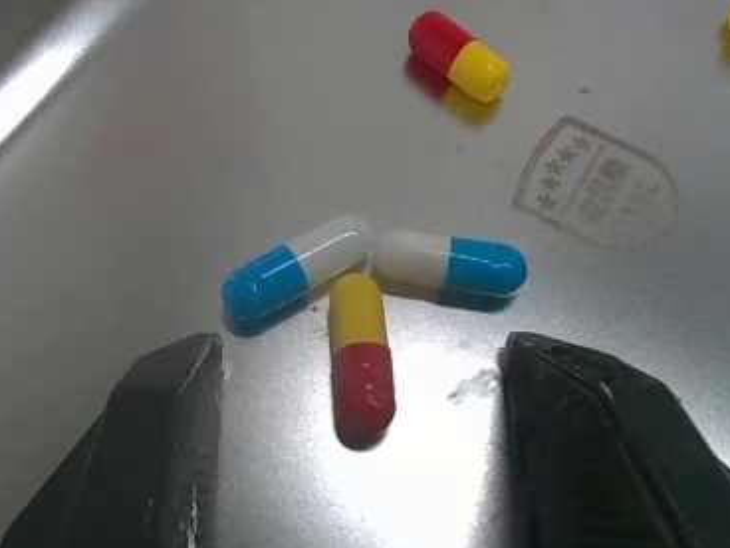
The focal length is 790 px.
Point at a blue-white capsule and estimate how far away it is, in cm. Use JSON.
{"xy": [467, 265], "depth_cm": 10.7}
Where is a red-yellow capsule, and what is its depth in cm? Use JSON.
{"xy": [358, 312], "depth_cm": 10.3}
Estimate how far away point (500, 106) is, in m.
0.125
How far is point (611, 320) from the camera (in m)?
0.108
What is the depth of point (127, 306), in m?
0.110
